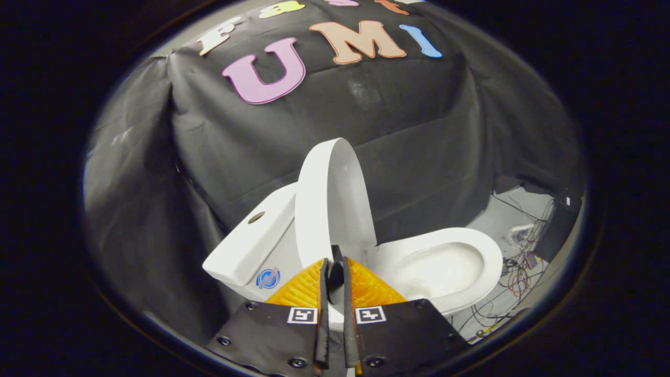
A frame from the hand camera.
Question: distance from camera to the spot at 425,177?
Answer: It's 69.9 centimeters away.

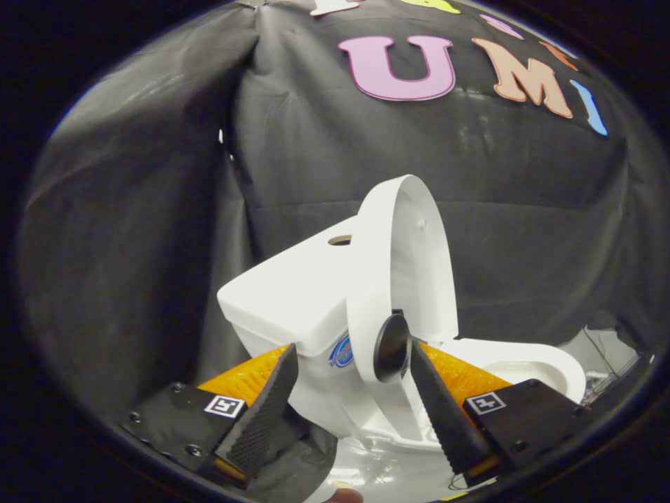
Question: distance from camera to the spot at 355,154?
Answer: It's 52.8 centimeters away.

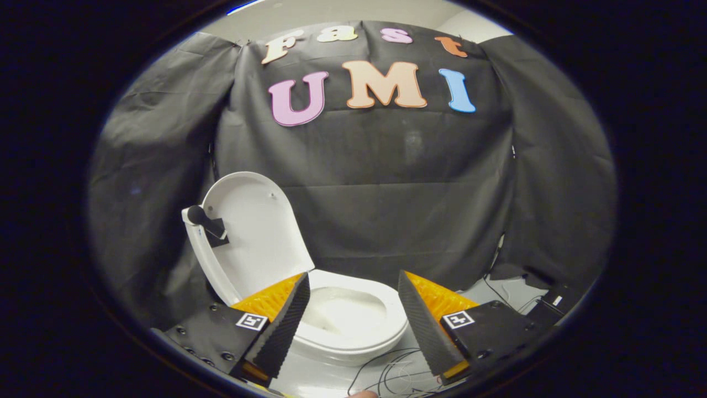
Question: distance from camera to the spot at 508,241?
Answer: It's 81.2 centimeters away.

